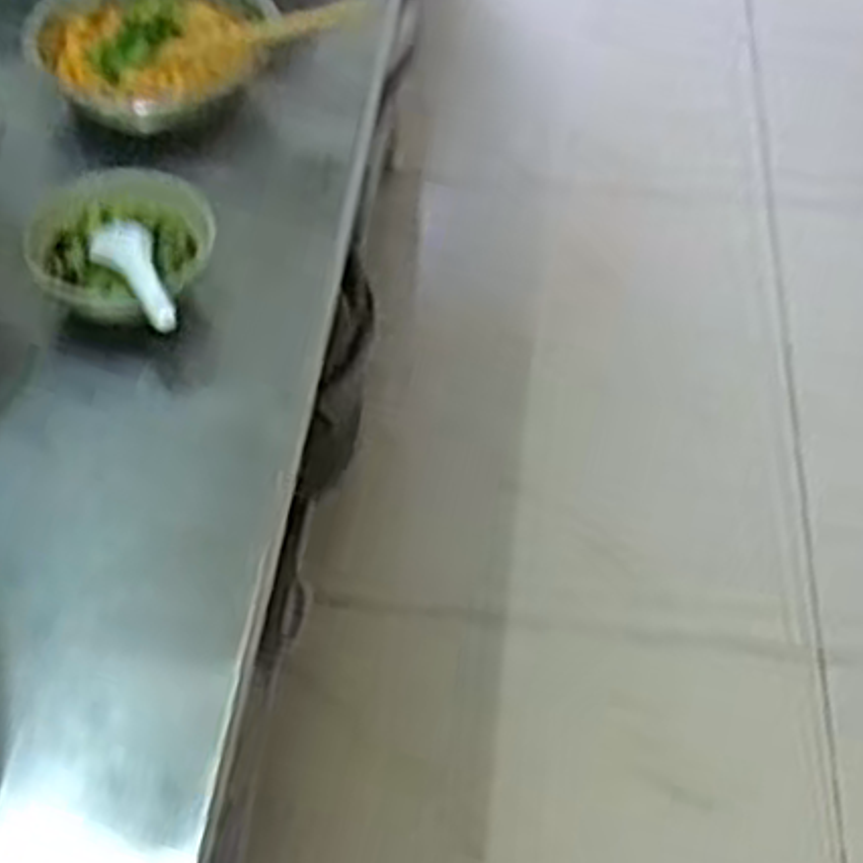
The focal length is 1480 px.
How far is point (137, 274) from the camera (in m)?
0.862
